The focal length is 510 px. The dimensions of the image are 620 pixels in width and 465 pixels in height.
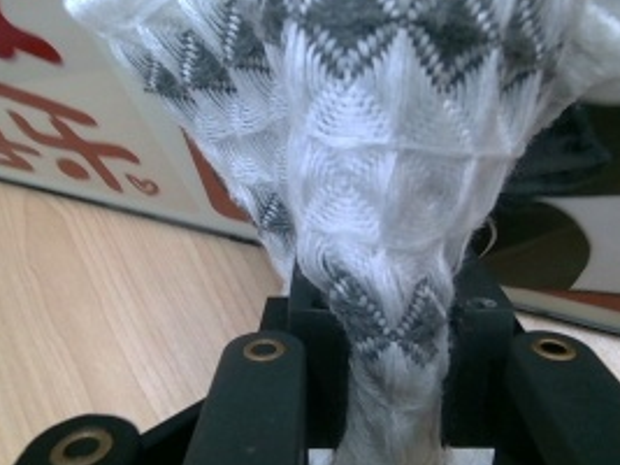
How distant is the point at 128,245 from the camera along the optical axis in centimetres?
20.6

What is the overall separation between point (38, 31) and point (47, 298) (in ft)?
0.397

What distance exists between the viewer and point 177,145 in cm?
14.8

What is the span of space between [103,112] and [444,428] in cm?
12.4

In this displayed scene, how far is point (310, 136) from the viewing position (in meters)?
0.064

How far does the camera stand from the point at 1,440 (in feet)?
0.658

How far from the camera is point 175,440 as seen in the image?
0.067m

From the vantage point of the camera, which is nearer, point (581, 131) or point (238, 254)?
point (581, 131)

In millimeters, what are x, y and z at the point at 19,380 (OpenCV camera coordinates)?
(-115, 59, 205)

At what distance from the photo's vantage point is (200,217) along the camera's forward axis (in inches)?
7.31

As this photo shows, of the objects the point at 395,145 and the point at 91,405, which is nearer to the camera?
the point at 395,145

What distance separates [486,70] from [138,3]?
5.0 centimetres

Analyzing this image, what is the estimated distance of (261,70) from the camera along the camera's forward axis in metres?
0.077

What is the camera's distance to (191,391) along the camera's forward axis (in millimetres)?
182

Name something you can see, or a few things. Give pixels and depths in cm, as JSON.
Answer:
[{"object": "bunched cloth", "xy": [370, 140], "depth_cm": 6.1}]

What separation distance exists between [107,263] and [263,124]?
0.147 meters

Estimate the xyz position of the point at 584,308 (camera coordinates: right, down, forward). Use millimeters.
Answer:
(81, 22, 144)

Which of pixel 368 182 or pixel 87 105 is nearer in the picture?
pixel 368 182
